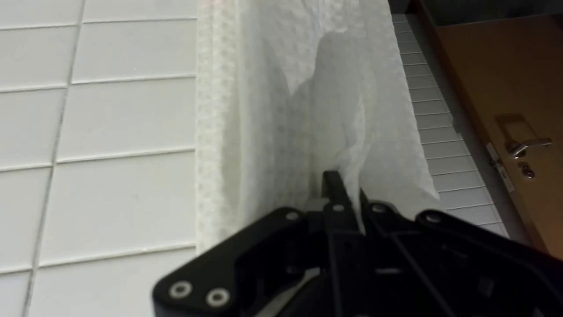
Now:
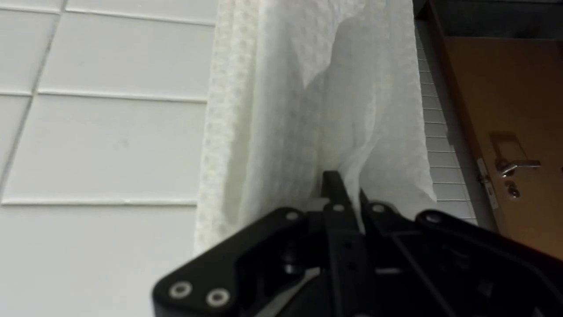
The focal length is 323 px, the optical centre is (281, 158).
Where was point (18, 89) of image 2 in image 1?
[40, 162]
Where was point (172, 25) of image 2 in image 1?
[165, 82]
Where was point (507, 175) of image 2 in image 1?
[519, 157]
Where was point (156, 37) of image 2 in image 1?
[152, 96]
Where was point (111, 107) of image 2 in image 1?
[121, 166]
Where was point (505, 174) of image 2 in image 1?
[516, 156]
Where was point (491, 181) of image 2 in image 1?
[504, 164]
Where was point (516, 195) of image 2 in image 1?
[531, 176]
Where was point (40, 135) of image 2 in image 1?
[63, 200]
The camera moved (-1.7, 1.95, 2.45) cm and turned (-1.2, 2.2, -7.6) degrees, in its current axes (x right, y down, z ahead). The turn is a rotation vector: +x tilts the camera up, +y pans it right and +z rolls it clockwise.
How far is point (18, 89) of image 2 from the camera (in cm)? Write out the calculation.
In image 1: (40, 162)
Lens distortion: small
With the camera's turn undone = (40, 162) rotated by (1.2, -2.2, 7.6) degrees = (22, 122)
Disparity in y = 122 - 89 = 33 px
Pixels from centre = 122 - 158 = -36 px
Depth = (focal length * move down - pixels from centre * move ahead) / disparity = (323 * 1.95 - (-36) * 2.45) / 33 = (629.85 - (-88.2)) / 33 = 718.05 / 33 = 21.8 cm
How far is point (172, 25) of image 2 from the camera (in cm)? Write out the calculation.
In image 1: (165, 82)
Lens distortion: small
With the camera's turn undone = (165, 82) rotated by (1.2, -2.2, 7.6) degrees = (162, 58)
Disparity in y = 58 - 25 = 33 px
Pixels from centre = 58 - 158 = -100 px
Depth = (focal length * move down - pixels from centre * move ahead) / disparity = (323 * 1.95 - (-100) * 2.45) / 33 = (629.85 - (-245)) / 33 = 874.85 / 33 = 26.5 cm
